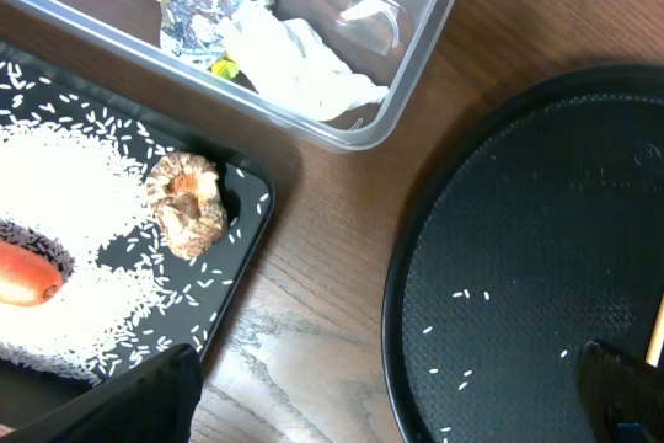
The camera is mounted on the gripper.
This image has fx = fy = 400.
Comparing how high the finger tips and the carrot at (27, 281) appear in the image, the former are lower.
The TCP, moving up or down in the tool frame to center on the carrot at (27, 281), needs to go 5.8 cm down.
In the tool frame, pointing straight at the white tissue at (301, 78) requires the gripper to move up.
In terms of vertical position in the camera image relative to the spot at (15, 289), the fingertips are further down.
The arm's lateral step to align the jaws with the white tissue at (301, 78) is 5.4 cm left.
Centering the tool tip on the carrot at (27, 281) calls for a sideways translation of 20.9 cm left.
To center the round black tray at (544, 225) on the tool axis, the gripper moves 11.0 cm right and 5.6 cm down.
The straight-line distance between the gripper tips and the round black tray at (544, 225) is 22.3 cm.
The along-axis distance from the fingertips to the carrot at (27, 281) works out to 11.8 cm.
